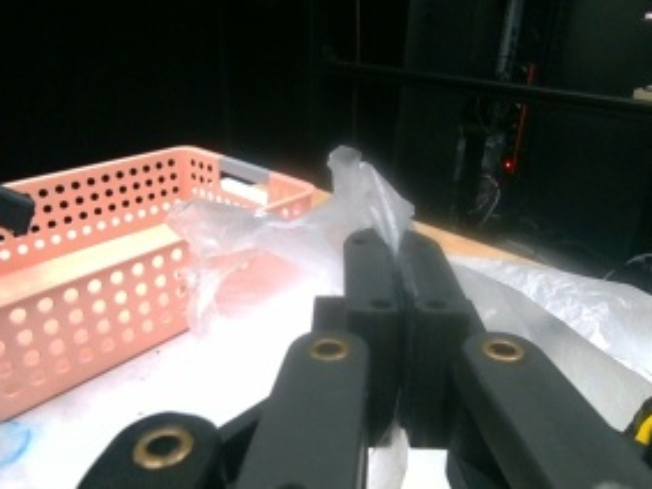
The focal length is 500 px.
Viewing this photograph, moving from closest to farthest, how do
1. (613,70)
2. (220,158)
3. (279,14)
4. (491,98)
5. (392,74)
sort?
(220,158)
(491,98)
(392,74)
(279,14)
(613,70)

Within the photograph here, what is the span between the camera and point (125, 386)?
338 mm

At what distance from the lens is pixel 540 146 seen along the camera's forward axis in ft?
6.13

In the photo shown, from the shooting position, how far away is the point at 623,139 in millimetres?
1589

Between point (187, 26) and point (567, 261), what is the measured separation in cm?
142.4

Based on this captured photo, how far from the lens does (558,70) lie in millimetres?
1868

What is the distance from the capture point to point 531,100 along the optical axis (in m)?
1.05

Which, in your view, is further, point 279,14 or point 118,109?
point 279,14

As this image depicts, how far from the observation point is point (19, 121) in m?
1.08

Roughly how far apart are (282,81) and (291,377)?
158.3cm

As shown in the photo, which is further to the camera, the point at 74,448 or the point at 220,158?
the point at 220,158

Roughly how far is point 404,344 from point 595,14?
206.8 centimetres

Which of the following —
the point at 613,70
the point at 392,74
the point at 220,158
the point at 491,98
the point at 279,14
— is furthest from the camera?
the point at 613,70

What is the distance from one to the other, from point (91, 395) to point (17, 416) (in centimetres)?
4.2

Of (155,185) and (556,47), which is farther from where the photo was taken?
(556,47)

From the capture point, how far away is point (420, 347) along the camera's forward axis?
0.08 metres

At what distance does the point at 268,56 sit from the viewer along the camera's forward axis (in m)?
1.51

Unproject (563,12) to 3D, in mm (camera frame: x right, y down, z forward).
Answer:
(866, -845, 1801)

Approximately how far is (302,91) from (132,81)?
1.756 feet

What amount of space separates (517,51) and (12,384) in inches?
81.72

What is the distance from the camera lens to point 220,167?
1.785 ft

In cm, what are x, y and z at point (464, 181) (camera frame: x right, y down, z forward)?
(53.7, -24.5, 193.1)

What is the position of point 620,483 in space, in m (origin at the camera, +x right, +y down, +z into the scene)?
(0.029, 0.024, 0.048)
